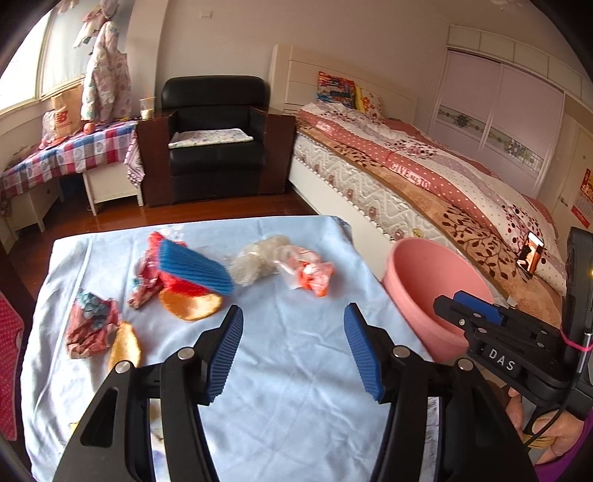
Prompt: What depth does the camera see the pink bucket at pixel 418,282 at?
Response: 42.3 cm.

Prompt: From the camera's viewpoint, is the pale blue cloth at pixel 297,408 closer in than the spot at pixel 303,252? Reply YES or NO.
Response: YES.

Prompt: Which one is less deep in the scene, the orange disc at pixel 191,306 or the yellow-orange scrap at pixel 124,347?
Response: The yellow-orange scrap.

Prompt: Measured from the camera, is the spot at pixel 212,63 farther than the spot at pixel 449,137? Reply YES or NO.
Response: NO.

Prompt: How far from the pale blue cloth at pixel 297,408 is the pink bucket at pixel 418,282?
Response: 36.3 cm.

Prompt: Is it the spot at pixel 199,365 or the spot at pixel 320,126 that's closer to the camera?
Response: The spot at pixel 199,365.

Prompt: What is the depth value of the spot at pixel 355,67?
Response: 155.4 cm.

